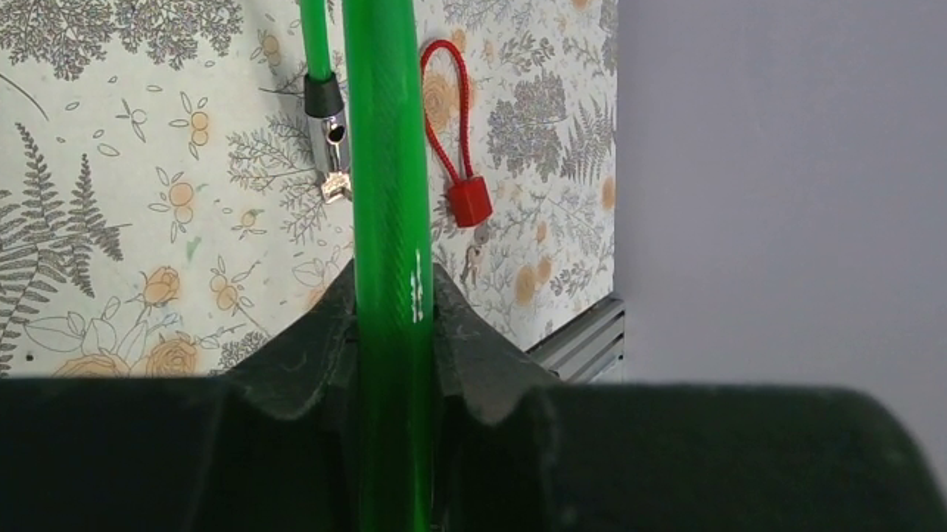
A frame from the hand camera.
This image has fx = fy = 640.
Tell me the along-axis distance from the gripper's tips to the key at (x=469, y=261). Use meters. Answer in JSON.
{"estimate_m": 0.204}
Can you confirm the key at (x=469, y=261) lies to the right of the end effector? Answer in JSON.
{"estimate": true}
